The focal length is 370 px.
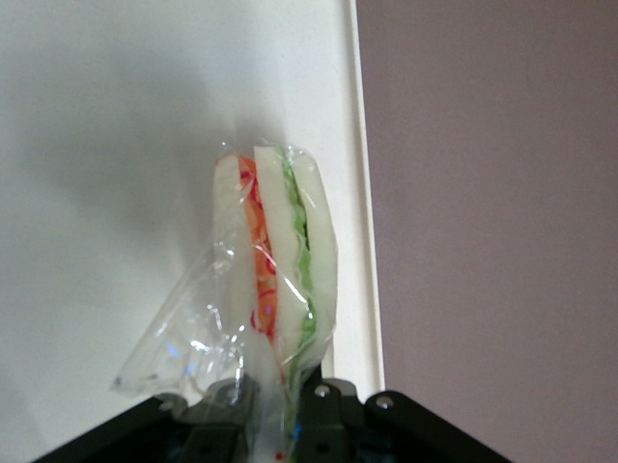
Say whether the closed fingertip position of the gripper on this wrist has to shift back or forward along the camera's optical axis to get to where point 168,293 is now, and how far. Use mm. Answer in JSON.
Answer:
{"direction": "forward", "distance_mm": 70}

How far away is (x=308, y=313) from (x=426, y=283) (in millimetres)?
137

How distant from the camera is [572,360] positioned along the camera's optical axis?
277 mm

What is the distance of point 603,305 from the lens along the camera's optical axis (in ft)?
0.884

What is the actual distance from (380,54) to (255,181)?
0.114 meters

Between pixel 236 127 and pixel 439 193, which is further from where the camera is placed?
pixel 439 193

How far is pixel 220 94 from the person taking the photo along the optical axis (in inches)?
8.05

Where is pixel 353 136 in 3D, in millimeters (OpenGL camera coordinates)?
(24, 56, -218)

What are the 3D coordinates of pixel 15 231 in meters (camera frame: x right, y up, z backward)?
(-0.167, 0.001, -0.207)

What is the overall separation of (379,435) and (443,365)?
7.41 inches

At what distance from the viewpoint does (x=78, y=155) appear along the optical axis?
0.663 ft

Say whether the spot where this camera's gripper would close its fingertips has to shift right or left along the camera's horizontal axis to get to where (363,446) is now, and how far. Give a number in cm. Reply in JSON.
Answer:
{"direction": "right", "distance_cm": 2.3}

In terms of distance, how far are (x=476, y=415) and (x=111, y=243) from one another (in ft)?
0.921

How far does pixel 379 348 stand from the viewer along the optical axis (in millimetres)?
251

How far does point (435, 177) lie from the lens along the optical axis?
0.232 m

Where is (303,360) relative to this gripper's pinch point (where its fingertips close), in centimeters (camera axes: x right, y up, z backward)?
(0.6, 0.9, 2.8)

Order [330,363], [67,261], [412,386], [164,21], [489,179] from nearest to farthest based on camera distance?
[330,363] < [164,21] < [67,261] < [489,179] < [412,386]

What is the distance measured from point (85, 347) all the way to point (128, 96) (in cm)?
15.2

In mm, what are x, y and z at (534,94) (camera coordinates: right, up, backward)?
(137, 86, -228)

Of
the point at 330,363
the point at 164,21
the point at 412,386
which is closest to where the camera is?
the point at 330,363

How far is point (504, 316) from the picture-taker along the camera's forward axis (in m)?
0.261

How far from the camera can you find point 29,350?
222 millimetres

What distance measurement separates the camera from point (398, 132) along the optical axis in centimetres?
22.3

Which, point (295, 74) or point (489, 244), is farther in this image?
point (489, 244)

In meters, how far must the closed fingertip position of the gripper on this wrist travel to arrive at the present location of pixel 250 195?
0.071

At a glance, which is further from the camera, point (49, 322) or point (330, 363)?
point (49, 322)

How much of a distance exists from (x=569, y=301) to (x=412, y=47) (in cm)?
20.8
